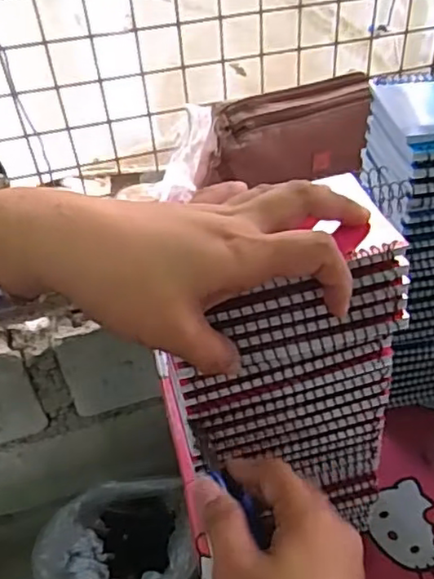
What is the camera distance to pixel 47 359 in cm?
100.5

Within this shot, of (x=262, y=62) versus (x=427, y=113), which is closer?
(x=427, y=113)

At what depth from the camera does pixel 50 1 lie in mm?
766

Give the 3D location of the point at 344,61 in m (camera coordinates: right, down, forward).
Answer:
(0.184, -0.323, 0.894)

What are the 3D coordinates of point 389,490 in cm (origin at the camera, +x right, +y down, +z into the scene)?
(15.2, 17.7, 51.2)

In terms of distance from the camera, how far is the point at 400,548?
1.542ft

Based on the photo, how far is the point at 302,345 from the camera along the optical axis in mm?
331

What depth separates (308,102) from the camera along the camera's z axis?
29.85 inches

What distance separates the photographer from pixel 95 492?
1098 mm

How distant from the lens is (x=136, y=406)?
1119 mm

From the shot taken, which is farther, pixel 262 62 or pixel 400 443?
pixel 262 62

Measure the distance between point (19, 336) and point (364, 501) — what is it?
0.720 metres

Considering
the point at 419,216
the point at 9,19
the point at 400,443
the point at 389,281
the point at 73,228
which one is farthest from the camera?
the point at 9,19

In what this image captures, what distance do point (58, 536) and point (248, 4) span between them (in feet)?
2.949

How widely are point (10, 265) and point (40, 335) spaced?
0.779 metres

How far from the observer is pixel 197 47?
83.9 cm

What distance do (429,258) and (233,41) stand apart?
0.515 metres

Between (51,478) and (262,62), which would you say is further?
(51,478)

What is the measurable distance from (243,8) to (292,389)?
0.628m

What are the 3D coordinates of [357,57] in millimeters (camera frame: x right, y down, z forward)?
(203, -328, 891)

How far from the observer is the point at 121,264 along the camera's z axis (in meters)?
0.257

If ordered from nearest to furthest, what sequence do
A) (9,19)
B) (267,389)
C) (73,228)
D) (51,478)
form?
1. (73,228)
2. (267,389)
3. (9,19)
4. (51,478)

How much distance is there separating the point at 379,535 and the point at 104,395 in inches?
27.41
